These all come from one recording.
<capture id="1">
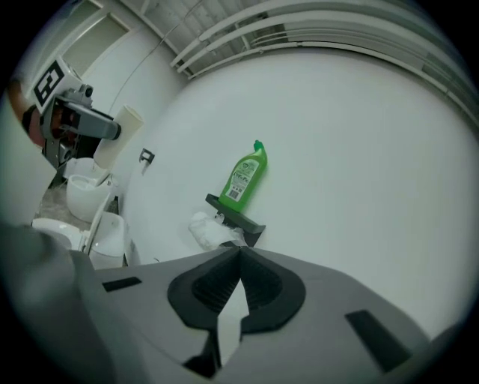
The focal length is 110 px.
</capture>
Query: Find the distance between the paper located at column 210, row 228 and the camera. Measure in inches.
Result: 10.3 inches.
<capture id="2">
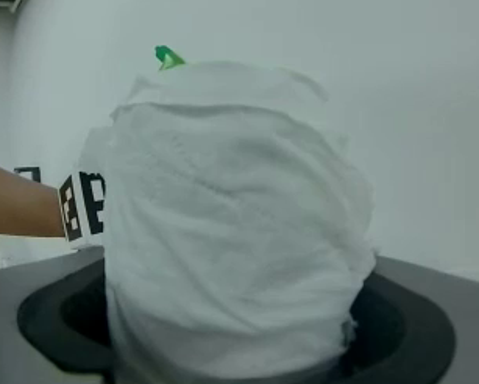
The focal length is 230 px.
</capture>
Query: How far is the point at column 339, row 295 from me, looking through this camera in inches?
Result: 3.1 inches from the camera.
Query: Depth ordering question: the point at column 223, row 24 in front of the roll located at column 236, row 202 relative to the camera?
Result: No.
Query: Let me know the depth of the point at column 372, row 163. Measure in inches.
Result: Close to 11.8 inches.
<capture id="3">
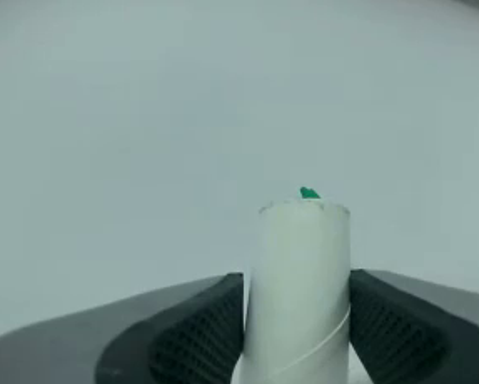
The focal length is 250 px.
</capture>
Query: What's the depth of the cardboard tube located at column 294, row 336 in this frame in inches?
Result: Roughly 4.0 inches from the viewpoint.
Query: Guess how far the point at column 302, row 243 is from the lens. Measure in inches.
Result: Roughly 4.2 inches.
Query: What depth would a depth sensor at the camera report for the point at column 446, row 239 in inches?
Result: 18.6 inches from the camera.
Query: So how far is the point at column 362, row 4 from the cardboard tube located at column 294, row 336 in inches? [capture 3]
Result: I get 44.2 inches.
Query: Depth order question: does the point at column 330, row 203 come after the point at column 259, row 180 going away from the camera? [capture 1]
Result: No.
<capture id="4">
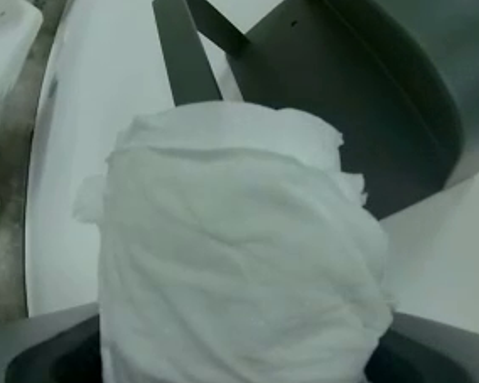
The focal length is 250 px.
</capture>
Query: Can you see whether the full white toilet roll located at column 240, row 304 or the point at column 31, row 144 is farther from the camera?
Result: The point at column 31, row 144, by depth.
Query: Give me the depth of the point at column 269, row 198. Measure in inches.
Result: Roughly 2.8 inches from the viewpoint.
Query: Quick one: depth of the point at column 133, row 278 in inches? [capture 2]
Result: About 3.1 inches.
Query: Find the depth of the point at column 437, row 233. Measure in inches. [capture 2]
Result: I'd estimate 10.9 inches.
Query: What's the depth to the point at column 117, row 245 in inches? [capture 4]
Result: I'd estimate 3.2 inches.
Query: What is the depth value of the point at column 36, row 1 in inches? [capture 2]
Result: The camera is 38.0 inches from the point at column 36, row 1.
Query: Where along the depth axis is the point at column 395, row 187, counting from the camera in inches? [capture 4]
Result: About 4.4 inches from the camera.
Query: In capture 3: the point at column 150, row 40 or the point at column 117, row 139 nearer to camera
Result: The point at column 117, row 139, it seems.
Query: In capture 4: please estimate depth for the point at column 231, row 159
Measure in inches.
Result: Somewhere near 2.9 inches.
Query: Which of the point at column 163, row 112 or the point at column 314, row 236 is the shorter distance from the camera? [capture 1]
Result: The point at column 314, row 236, it seems.
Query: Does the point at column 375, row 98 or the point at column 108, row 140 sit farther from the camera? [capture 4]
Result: Farther: the point at column 108, row 140
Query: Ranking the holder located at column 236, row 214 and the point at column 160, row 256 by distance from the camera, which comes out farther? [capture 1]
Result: It's the point at column 160, row 256.
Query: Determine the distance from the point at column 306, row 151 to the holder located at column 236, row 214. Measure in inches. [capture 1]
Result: roughly 11.0 inches
